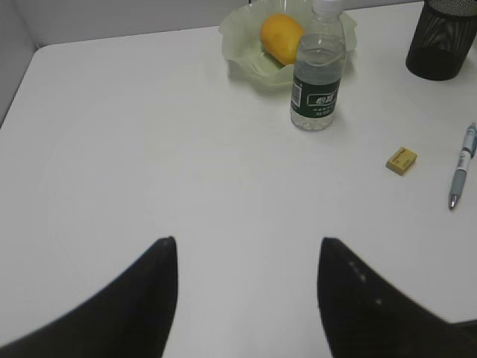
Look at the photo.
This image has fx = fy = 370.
The lateral shift required before the jaws line up with the blue pen seen at x=469, y=145 is 28.1 cm to the right.
For alignment with the yellow eraser seen at x=403, y=158, the direction of travel is right.
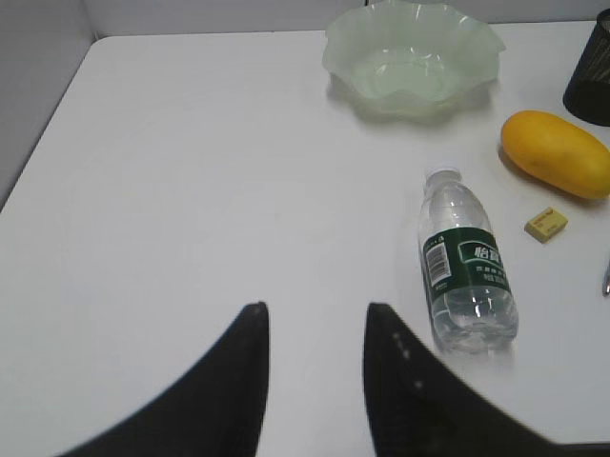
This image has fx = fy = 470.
The lateral shift required before the jaws line up with the yellow eraser seen at x=543, y=228 is 21.2 cm to the right.
For alignment with the bottle seen at x=473, y=311, the direction of travel is right.
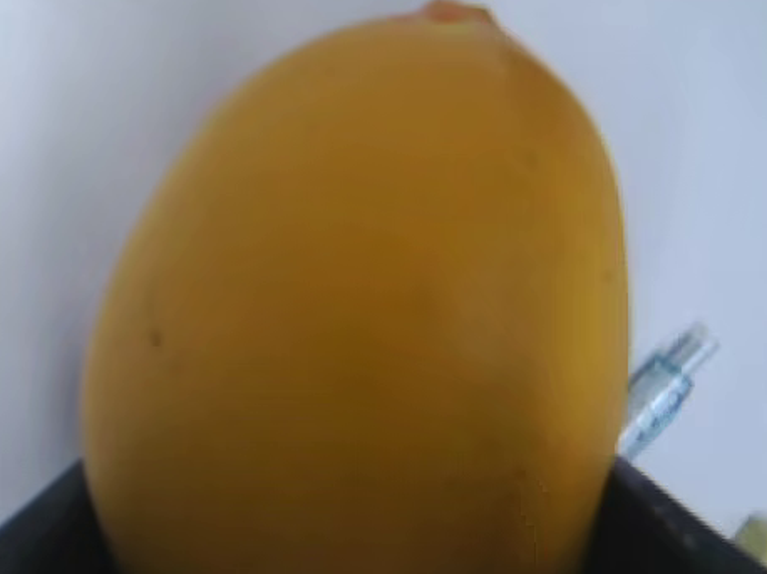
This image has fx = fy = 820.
The lateral shift required before the jaws line up with the bottle seen at x=658, y=387 is 7.6 cm to the right.
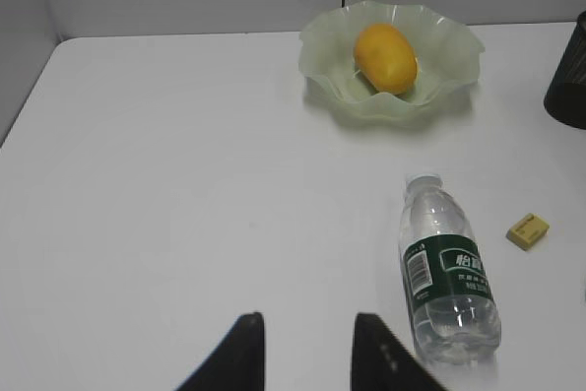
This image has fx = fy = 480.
The lateral shift required before the jaws line up with the yellow eraser seen at x=525, y=233 is 19.9 cm to the right.
